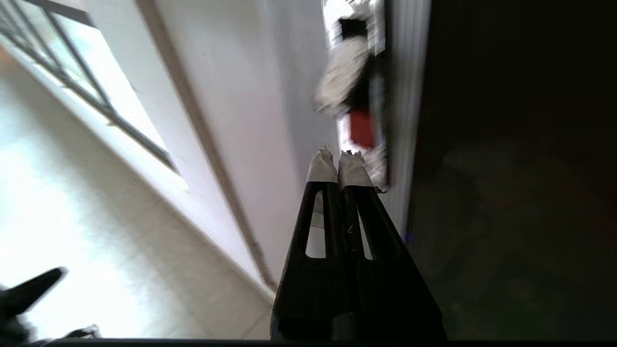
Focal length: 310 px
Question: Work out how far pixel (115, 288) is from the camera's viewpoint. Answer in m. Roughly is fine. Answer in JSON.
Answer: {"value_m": 1.7}

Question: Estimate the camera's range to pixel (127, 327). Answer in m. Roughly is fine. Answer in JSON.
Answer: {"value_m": 1.5}

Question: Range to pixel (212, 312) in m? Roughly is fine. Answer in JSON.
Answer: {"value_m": 1.5}

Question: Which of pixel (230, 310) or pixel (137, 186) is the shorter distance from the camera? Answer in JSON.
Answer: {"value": "pixel (230, 310)"}

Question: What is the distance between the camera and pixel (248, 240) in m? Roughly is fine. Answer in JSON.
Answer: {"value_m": 1.2}

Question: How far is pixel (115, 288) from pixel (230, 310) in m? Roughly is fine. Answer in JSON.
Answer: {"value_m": 0.7}

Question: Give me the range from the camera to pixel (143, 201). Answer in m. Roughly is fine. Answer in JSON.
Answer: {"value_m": 2.1}

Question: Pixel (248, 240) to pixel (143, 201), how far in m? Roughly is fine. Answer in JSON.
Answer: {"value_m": 1.3}

